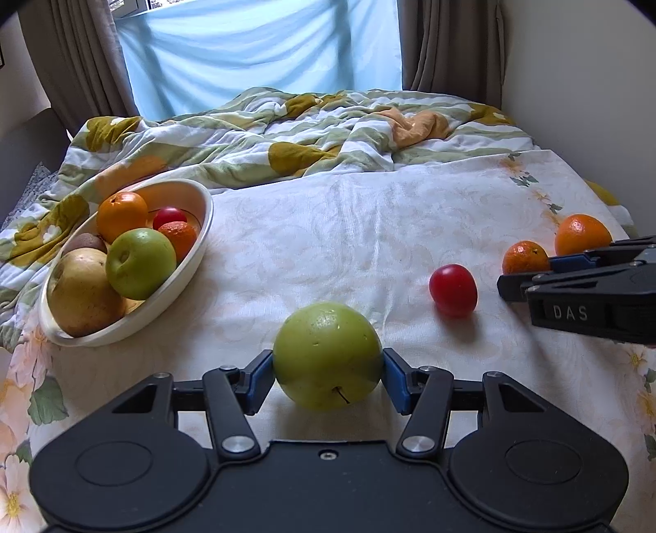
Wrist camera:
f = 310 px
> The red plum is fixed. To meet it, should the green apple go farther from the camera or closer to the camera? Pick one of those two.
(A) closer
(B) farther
B
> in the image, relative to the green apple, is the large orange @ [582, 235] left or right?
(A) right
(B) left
A
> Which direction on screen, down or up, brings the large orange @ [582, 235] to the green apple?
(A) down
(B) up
A
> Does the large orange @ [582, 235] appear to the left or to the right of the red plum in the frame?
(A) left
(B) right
B
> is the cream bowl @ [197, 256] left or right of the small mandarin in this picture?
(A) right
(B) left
B
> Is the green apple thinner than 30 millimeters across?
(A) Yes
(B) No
B
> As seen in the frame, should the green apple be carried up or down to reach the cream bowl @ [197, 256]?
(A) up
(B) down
A
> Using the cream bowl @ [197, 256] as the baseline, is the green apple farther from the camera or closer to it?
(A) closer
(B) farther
A
